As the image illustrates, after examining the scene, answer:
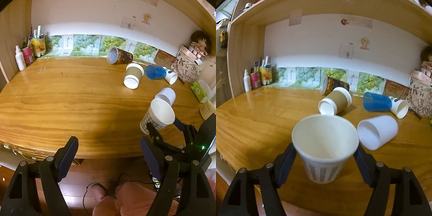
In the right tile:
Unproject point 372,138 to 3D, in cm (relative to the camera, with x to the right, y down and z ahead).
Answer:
(9.3, 5.7, 17.6)

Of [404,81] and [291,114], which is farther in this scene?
[404,81]

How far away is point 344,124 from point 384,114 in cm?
27.8

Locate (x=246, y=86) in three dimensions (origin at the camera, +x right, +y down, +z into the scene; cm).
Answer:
(-45.0, -13.8, 46.2)

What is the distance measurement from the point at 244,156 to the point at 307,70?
1.722ft

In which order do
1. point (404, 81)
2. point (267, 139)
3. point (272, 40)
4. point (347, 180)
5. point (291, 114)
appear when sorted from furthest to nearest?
point (272, 40) → point (404, 81) → point (291, 114) → point (267, 139) → point (347, 180)

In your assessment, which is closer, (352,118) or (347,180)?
(347,180)

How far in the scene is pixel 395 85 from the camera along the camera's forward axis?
46.6 cm

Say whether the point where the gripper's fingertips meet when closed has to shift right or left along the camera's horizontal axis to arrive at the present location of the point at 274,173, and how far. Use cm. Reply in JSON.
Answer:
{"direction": "left", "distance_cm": 4.3}

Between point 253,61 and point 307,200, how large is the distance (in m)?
0.719

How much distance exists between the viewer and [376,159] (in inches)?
6.42

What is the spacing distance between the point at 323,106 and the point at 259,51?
0.624 m

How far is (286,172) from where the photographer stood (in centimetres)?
7.3

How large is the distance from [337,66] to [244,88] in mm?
544

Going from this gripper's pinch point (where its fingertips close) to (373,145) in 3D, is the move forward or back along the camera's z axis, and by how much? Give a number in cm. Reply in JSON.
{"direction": "forward", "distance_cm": 4.6}

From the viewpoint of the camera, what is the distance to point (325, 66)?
529 mm

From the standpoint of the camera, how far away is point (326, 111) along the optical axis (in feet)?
0.895

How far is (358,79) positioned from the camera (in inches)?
20.28

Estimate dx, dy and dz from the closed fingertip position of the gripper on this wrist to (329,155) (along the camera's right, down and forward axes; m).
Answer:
(0.006, 0.021, 0.012)

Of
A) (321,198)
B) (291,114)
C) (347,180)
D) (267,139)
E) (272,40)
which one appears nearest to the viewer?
(321,198)

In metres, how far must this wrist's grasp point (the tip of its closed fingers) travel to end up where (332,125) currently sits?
0.028

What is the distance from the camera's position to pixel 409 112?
37.3 cm

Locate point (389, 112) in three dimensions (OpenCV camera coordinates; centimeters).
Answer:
(25.2, 1.2, 33.9)

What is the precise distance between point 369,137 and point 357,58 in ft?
1.426

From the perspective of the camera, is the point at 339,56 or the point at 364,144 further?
the point at 339,56

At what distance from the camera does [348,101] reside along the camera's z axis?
0.961 ft
